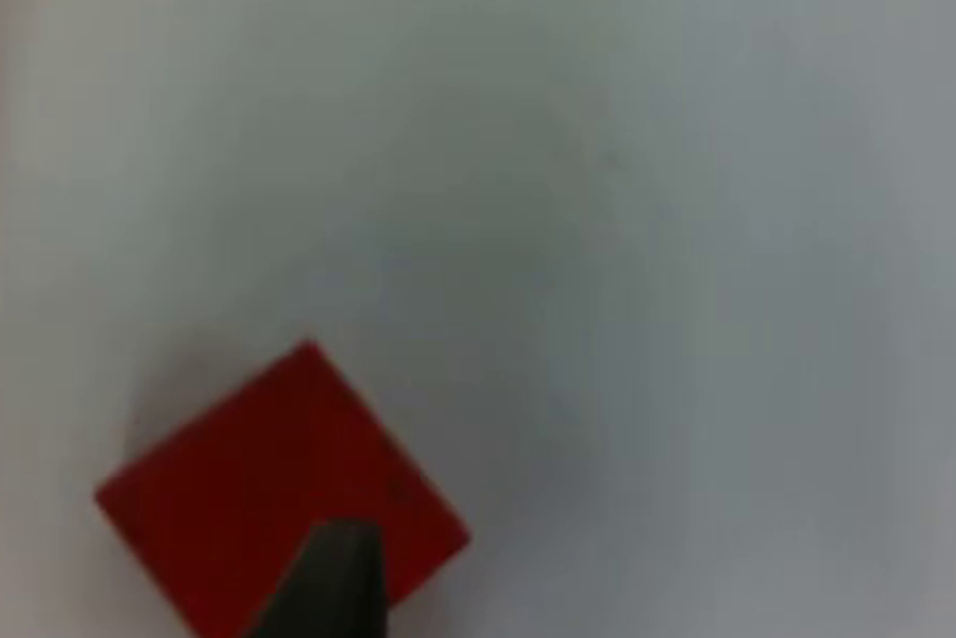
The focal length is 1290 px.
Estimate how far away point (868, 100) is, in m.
0.346
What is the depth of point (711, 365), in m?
0.307
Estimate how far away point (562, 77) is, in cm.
33.4
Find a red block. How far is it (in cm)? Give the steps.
Pixel: (280, 494)
Edge pixels: (170, 602), (393, 436)
Span in the image = √((393 - 170)² + (602 - 436)²) = 278 px
Physical span ≈ 4.9 cm
Depth = focal length × physical span / span in the image = 1290 × 4.9 / 278 = 22.7 cm
